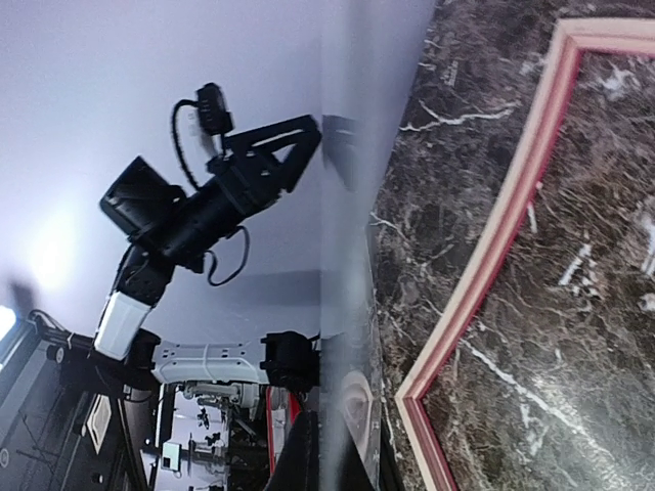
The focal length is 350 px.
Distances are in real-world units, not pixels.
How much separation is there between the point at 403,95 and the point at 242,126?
11.63 inches

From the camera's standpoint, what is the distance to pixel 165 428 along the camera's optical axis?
927mm

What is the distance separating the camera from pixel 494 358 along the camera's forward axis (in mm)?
273

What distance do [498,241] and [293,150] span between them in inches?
7.86

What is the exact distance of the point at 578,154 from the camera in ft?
0.702

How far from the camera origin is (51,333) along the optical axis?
0.694 m

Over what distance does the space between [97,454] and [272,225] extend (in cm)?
520.8

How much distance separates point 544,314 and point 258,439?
3813mm

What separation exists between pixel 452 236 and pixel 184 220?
290 millimetres

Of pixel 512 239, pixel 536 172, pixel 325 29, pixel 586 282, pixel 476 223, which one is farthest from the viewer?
pixel 325 29

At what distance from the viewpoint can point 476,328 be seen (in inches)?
12.05

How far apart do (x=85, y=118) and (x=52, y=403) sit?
4707mm

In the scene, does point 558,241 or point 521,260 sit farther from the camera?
point 521,260

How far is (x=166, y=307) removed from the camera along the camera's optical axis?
2.334 feet

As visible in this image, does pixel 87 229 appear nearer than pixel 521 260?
No

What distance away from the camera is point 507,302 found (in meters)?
0.274

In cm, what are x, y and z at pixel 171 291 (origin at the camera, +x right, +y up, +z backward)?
(-31.1, -9.5, -69.5)

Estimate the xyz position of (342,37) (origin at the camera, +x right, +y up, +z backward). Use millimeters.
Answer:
(41, 360, -531)

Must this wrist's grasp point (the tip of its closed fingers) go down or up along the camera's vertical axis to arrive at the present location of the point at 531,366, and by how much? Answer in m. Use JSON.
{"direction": "down", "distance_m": 0.043}

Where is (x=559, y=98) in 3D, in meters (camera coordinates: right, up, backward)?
(0.200, 0.123, -0.226)

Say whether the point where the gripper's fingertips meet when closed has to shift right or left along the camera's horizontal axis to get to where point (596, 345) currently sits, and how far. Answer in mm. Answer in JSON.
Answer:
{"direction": "right", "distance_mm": 185}

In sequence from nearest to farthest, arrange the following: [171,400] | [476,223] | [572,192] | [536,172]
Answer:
[572,192], [536,172], [476,223], [171,400]

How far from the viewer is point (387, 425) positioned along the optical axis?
42.3cm

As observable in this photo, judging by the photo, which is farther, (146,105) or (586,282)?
(146,105)

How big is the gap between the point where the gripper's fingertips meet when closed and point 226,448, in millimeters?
3858

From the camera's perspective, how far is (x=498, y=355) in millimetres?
269

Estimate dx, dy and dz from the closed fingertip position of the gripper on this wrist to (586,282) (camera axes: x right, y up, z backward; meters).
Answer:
(0.188, 0.026, -0.102)
